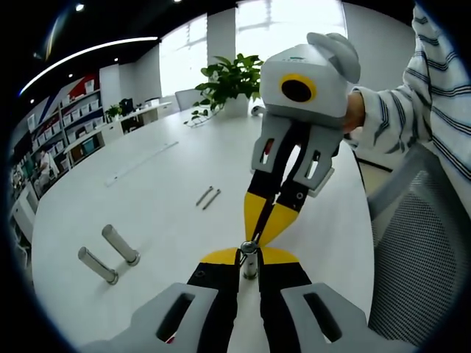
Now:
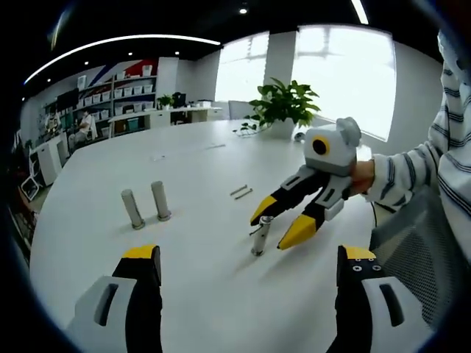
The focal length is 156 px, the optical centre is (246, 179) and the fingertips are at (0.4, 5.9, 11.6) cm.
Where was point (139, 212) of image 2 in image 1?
[105, 265]
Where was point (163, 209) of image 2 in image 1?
[127, 253]
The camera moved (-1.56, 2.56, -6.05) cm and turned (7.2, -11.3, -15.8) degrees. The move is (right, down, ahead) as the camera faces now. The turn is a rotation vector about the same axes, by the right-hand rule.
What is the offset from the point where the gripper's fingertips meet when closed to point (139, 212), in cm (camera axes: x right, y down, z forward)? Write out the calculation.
In image 1: (105, 265)
Lens distortion: too large to triangulate
Estimated depth ~ 20.1 cm
Right of the camera ~ -16.9 cm
Down from the camera ~ 5.1 cm
Offset = (right, down, depth) - fingertips = (-16.9, 5.1, 20.1) - (0.4, 5.9, 11.6) = (-17.3, -0.8, 8.5) cm
Would closing now pinch that exact spot? no
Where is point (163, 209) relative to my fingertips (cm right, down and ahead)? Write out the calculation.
In image 1: (127, 253)
Lens distortion: too large to triangulate
Estimated depth ~ 22.2 cm
Right of the camera ~ -13.3 cm
Down from the camera ~ 4.8 cm
Offset = (right, down, depth) - fingertips = (-13.3, 4.8, 22.2) - (0.4, 5.9, 11.6) = (-13.7, -1.1, 10.6) cm
Would closing now pinch that exact spot? no
